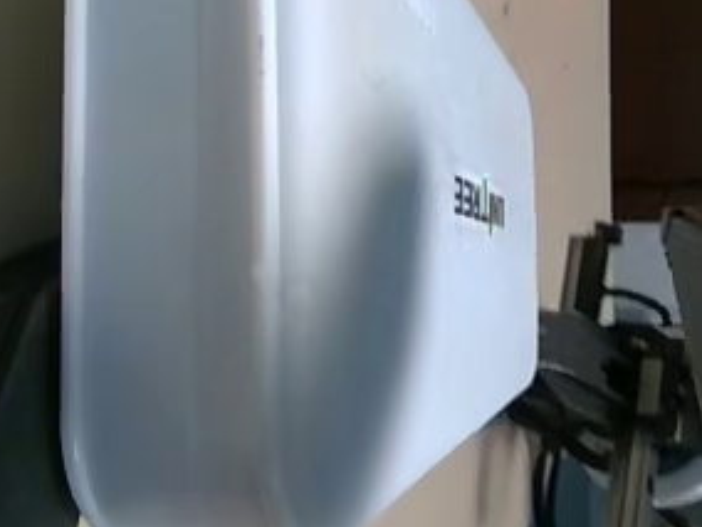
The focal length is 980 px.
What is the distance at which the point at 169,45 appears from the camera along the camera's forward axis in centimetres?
10.1

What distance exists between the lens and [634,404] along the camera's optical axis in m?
0.348

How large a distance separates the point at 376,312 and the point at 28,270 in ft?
0.141

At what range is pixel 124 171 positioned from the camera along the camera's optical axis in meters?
0.102

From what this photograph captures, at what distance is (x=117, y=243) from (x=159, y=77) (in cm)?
1.8

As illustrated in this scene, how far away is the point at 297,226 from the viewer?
0.330 feet

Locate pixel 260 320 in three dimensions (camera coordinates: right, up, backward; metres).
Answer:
(-0.009, -0.006, -0.098)

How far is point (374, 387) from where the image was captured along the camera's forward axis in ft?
0.401

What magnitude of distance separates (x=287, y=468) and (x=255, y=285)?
18mm

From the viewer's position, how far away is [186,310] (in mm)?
101

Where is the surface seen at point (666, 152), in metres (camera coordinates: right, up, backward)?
(0.772, 0.275, -2.418)

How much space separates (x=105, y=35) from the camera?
0.102 meters

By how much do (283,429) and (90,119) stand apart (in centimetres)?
3.8

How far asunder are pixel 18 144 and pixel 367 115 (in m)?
0.045

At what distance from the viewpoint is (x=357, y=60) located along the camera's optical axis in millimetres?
119

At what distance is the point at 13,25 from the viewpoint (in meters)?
0.121

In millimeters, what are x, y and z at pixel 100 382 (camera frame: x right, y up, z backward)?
(-26, -12, -102)

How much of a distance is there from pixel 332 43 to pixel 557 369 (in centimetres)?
25.0
